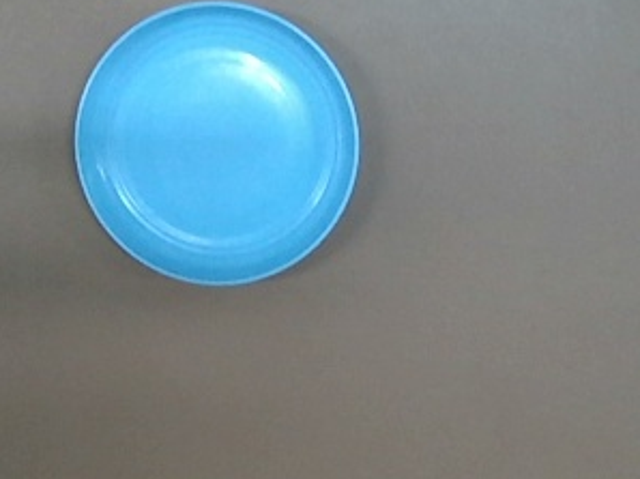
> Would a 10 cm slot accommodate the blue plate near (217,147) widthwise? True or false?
false
